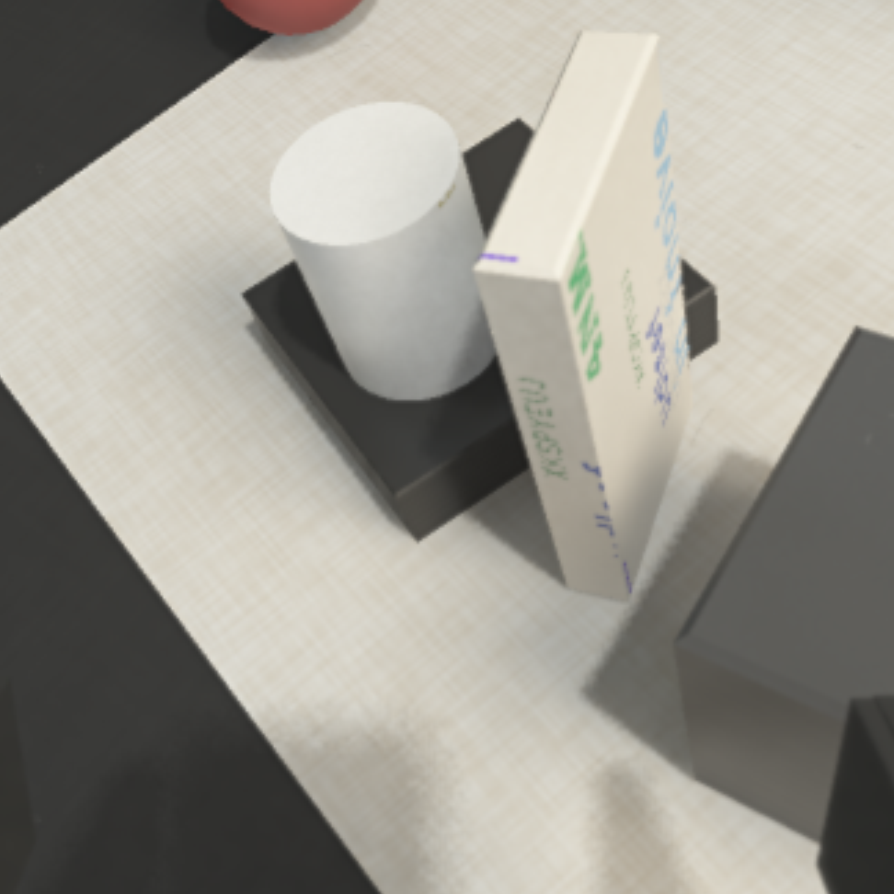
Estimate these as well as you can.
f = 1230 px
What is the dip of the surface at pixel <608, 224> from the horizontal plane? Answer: ~90 deg
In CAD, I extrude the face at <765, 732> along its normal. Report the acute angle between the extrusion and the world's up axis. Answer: ~90 deg
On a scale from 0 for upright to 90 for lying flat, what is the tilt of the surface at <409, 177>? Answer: ~90 deg
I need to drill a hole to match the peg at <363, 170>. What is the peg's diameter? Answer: ~3cm
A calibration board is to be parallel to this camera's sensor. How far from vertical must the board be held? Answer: ~54 deg
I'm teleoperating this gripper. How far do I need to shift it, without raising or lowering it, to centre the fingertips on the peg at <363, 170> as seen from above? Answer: ~11cm
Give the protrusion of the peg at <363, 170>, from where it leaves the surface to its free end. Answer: ~4cm
